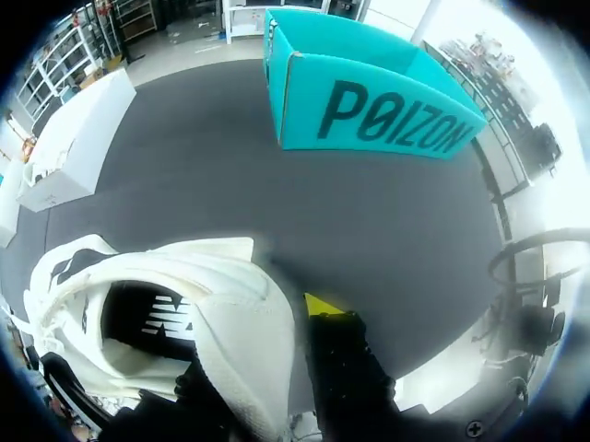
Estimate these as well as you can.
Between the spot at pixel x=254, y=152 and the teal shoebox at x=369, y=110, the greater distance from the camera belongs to the spot at pixel x=254, y=152.
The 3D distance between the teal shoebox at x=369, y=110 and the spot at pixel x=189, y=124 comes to 285 mm.
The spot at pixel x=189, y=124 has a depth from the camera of 274 mm.
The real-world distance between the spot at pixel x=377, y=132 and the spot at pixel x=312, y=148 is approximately 104 mm.
